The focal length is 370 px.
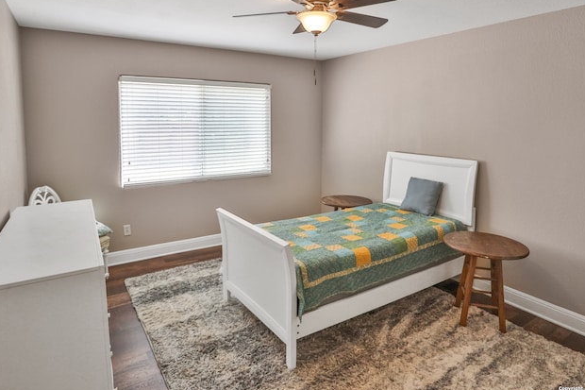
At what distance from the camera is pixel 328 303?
2511 mm

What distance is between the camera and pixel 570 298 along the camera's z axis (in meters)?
2.88

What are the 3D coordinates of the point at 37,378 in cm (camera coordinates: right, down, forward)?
(-104, 74, 152)

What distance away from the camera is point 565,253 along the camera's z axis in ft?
9.47

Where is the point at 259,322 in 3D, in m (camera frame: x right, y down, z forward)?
(-0.26, 0.99, 2.88)

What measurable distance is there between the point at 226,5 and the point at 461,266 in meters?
2.99

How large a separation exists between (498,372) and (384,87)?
310 cm

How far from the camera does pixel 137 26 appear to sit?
11.0 feet

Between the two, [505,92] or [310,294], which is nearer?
[310,294]

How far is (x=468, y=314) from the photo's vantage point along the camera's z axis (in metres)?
3.00

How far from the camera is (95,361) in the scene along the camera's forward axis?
5.31ft

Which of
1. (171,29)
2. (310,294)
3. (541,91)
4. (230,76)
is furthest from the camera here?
(230,76)

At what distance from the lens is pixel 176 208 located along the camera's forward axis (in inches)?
172

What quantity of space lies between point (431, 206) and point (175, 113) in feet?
9.60

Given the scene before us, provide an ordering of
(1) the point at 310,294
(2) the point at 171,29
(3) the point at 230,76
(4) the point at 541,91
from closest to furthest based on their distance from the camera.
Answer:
(1) the point at 310,294
(4) the point at 541,91
(2) the point at 171,29
(3) the point at 230,76

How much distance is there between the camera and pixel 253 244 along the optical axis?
2.67 metres

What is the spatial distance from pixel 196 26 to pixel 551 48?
293cm

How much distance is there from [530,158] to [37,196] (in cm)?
432

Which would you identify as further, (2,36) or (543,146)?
(543,146)

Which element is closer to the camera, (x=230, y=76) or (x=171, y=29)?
(x=171, y=29)

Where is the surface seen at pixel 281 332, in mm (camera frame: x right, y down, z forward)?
(-71, 900, 2422)

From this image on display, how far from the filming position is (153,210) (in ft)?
13.8

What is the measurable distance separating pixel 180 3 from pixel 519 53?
2.71 meters
